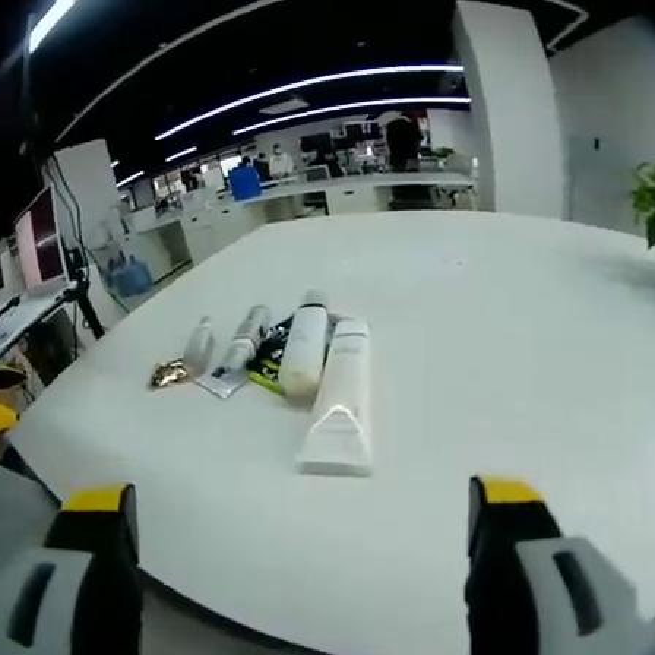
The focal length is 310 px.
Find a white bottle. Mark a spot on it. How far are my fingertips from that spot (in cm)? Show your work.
Where the fingertips would meet: pixel (326, 474), depth ~ 12.8 cm
White bottle: pixel (301, 361), depth ~ 30.1 cm
Ahead = object depth - fingertip depth = 30.1 - 12.8 = 17.3 cm
Right of the fingertips ~ -1.1 cm
Down from the fingertips ~ -4.3 cm
Straight-line distance = sqrt(ahead**2 + right**2 + down**2) = sqrt(17.3**2 + (-1.1)**2 + (-4.3)**2) = 17.9 cm
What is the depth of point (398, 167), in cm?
320.8
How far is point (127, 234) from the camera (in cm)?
322.9
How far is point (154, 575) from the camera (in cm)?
16.8
